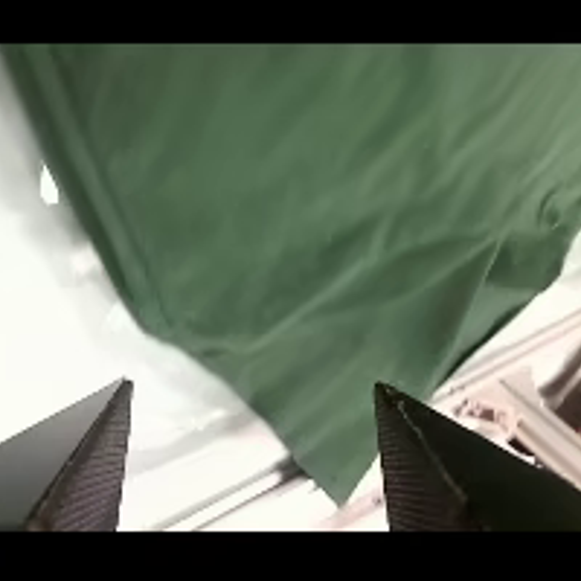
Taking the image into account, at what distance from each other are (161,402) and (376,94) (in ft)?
0.414

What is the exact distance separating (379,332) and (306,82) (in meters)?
0.157

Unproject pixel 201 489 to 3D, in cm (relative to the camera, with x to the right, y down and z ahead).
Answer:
(-4.0, 9.0, 31.2)

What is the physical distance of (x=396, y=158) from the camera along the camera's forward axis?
0.241 meters

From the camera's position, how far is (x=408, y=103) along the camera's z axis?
0.738ft

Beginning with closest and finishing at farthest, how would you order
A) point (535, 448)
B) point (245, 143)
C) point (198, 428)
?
point (245, 143) < point (198, 428) < point (535, 448)

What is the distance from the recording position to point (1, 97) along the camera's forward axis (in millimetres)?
138

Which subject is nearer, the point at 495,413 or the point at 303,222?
the point at 303,222

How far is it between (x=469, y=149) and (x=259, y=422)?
144 mm

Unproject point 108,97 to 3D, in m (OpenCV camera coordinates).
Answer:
(-0.040, -0.042, 0.152)

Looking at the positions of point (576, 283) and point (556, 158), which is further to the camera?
point (576, 283)

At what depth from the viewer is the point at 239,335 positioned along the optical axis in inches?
9.57

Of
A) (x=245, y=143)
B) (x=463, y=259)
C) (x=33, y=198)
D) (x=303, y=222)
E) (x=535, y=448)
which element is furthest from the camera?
(x=535, y=448)

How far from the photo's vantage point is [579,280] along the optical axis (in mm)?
488

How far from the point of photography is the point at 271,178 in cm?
20.5

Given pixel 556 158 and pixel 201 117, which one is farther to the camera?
pixel 556 158

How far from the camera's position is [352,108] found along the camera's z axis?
20.9cm

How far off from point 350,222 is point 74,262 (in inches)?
4.15

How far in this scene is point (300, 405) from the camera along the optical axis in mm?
315

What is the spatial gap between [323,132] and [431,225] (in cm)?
9.8

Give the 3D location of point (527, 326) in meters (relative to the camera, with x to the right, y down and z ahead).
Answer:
(0.161, 0.025, 0.481)

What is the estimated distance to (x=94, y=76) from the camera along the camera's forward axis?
14.7cm

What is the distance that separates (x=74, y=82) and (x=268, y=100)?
0.056 metres
